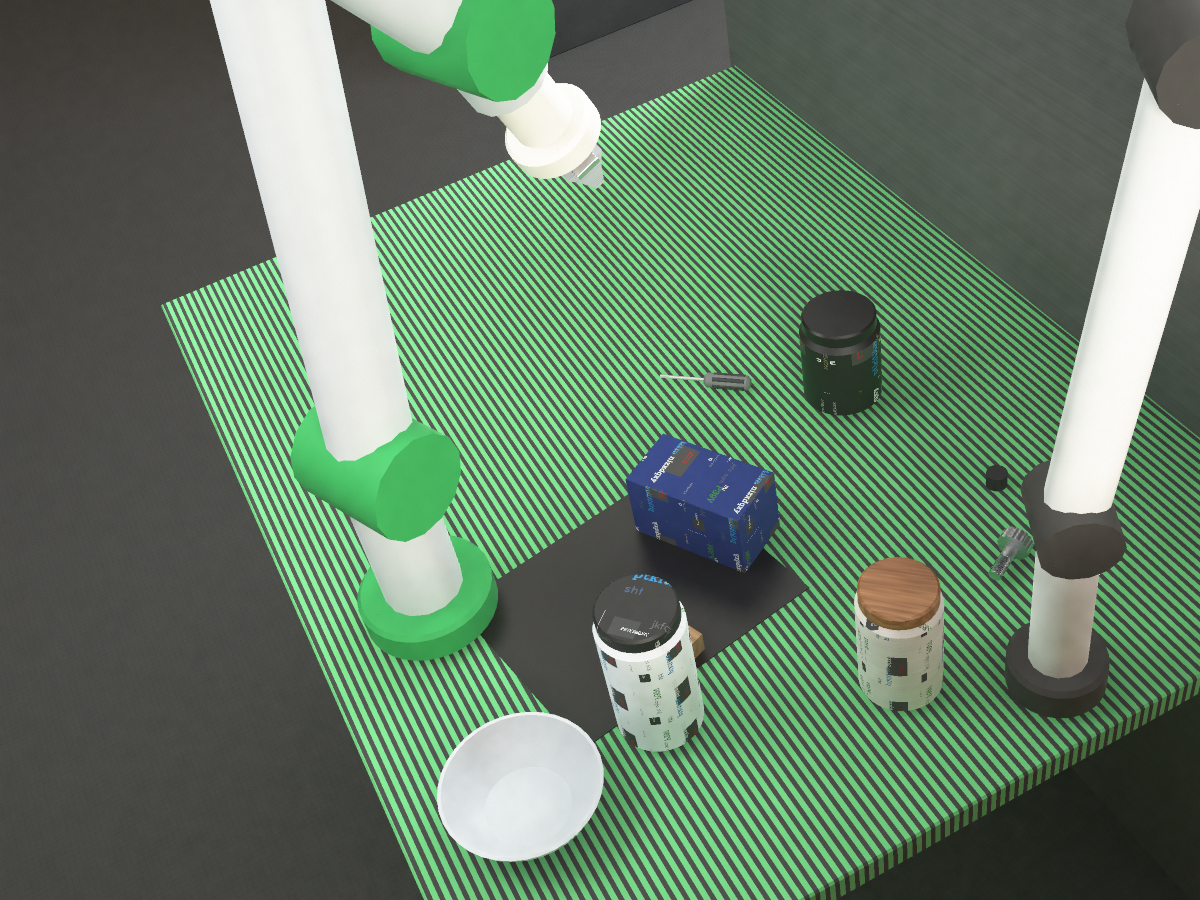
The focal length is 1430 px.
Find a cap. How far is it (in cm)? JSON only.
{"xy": [996, 478], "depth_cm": 130.6}
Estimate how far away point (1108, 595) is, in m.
1.215
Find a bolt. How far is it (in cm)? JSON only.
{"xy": [1011, 550], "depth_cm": 124.1}
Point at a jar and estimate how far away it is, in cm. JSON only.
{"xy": [899, 633], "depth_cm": 109.4}
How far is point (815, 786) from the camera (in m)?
1.134
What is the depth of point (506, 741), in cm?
118.6
